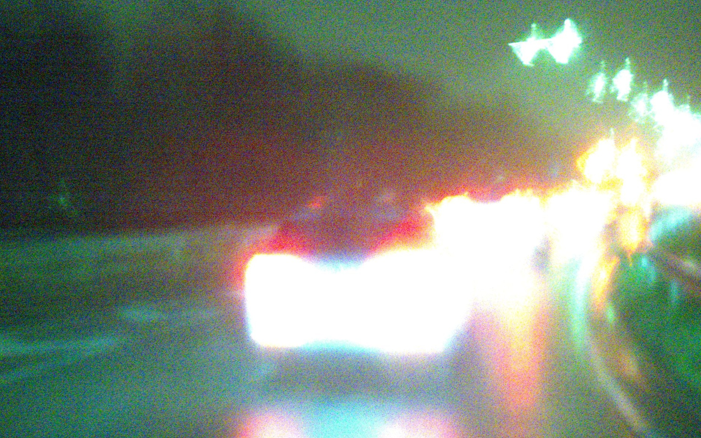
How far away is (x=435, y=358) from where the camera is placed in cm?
968

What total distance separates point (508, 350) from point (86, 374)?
13.7 feet

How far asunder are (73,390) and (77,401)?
21.8 inches

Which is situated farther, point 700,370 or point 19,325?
point 19,325

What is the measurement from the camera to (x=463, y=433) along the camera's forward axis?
8.33 meters

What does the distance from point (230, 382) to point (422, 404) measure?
5.54 ft

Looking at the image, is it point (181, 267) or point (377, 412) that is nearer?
point (377, 412)

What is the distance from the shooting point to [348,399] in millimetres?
9757

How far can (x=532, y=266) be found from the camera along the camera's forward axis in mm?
24935

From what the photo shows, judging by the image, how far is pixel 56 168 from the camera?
5353 centimetres

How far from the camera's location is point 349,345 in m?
9.69

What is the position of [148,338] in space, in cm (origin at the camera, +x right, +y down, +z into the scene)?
(-216, 127, 1355)

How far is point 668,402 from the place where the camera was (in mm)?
9362

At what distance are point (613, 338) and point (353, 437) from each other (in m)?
5.85

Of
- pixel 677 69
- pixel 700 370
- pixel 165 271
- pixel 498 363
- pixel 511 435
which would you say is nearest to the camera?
pixel 511 435

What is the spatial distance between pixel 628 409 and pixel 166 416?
3.37 m

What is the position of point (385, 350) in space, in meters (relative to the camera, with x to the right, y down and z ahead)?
(0.27, 0.99, 9.60)

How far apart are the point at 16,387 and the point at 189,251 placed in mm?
20319

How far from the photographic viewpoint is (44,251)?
24.1 meters

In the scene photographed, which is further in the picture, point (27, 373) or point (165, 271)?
point (165, 271)

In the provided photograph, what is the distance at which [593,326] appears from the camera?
14.9m

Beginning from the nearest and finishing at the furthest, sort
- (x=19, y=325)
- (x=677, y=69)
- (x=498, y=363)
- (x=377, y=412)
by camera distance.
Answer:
(x=377, y=412)
(x=498, y=363)
(x=19, y=325)
(x=677, y=69)

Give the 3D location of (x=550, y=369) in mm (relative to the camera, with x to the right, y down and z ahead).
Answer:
(1796, 1342, 11378)
